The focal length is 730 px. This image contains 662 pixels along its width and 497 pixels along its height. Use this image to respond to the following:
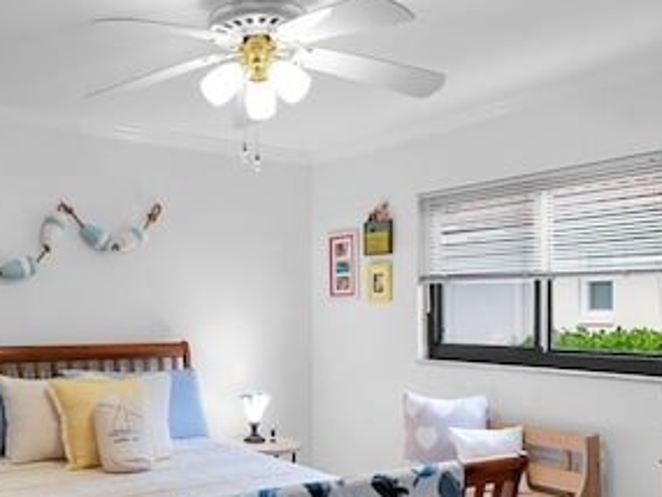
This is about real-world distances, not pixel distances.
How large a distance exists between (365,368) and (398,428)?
44cm

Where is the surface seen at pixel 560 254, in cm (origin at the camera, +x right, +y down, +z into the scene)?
(108, 4, 383)

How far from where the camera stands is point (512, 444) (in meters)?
3.61

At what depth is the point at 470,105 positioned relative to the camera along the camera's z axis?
13.4 ft

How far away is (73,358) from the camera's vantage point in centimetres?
378

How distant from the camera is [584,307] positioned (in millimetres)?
3836

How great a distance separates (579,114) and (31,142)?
9.01ft

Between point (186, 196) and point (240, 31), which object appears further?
point (186, 196)

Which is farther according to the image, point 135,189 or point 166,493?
point 135,189

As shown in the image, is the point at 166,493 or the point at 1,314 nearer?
the point at 166,493

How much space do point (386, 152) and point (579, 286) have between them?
1.39 m

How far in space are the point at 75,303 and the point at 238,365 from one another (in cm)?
119

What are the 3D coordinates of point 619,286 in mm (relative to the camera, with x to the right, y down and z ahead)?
(1297, 194, 3714)

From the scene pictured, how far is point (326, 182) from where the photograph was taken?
16.5 feet

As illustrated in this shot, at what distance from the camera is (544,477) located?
11.9 ft

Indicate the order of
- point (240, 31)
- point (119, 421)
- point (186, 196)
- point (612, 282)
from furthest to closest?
point (186, 196), point (612, 282), point (119, 421), point (240, 31)

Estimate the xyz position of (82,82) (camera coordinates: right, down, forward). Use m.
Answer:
(-1.17, -0.78, 3.33)

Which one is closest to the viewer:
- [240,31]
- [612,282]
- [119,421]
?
[240,31]

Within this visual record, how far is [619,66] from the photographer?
11.5ft

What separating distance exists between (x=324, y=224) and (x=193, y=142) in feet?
3.50

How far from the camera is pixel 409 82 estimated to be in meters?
2.61

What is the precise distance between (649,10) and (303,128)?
196 cm

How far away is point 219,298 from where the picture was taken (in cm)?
458
